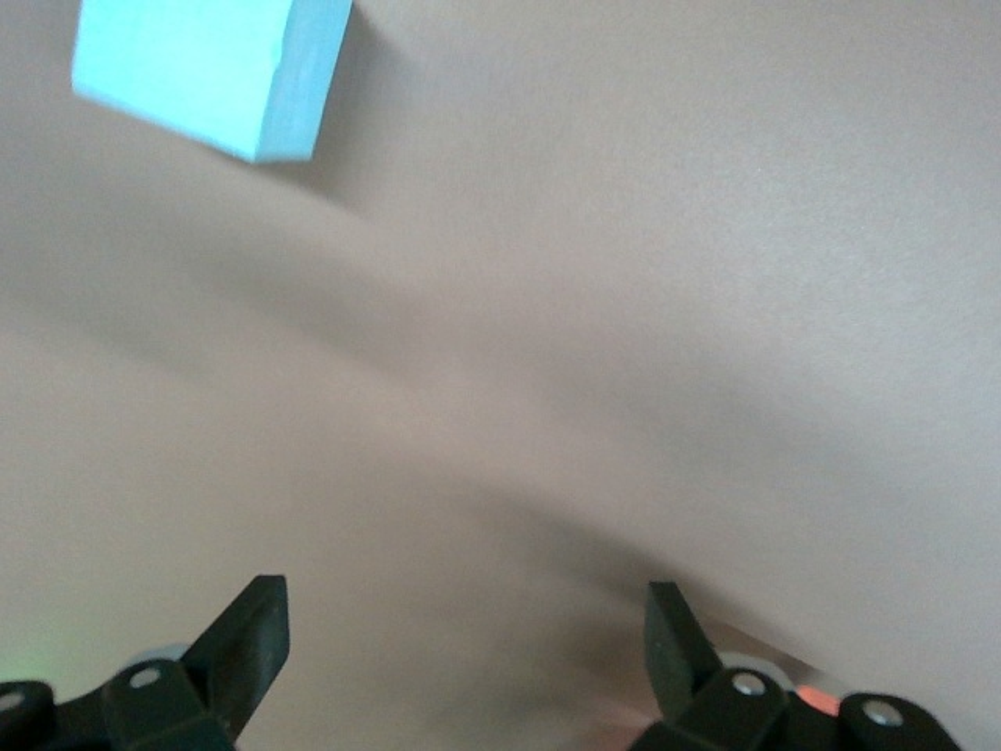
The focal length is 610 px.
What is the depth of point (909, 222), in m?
0.261
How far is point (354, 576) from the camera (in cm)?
32.4
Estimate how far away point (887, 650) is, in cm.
34.6
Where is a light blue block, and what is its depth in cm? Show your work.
Pixel: (211, 71)
Endpoints: (72, 82), (330, 82)
Span in the image = 330 − 72 = 258 px
Actual span ≈ 8.3 cm
Depth = focal length × actual span / span in the image = 610 × 8.3 / 258 = 19.6 cm
